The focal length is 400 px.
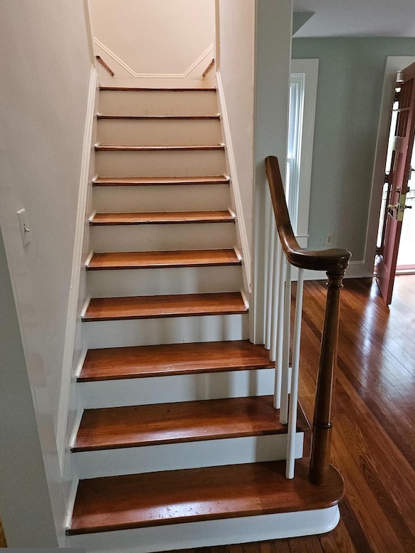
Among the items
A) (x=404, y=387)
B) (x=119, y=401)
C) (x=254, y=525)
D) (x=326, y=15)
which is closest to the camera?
(x=254, y=525)

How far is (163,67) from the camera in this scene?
12.1 feet

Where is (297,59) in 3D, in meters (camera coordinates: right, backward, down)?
(0.79, -3.46, -1.90)

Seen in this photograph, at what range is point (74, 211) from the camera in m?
1.90

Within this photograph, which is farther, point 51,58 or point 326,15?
point 326,15

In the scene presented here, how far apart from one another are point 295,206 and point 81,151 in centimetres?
233

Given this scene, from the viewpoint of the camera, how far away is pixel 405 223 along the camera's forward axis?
4.54m

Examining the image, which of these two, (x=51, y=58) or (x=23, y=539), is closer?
(x=23, y=539)

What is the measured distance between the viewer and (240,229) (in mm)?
2104

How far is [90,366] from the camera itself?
70.5 inches

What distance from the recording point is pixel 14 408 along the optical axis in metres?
1.14

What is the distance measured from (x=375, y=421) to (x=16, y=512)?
1717mm

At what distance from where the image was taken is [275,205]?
5.10 ft

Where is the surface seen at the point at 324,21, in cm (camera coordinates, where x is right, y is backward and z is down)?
(89, -300, -193)

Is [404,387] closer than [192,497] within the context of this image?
No

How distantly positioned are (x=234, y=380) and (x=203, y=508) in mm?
526

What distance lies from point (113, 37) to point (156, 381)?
3.24 meters

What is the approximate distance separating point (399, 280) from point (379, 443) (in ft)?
8.71

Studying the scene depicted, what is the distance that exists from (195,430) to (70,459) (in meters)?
0.49

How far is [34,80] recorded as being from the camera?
1392mm

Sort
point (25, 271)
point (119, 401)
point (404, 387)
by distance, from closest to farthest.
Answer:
point (25, 271) < point (119, 401) < point (404, 387)

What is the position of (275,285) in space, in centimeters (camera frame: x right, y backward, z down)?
(29, -169, 4)

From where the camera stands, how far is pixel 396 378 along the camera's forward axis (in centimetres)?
248
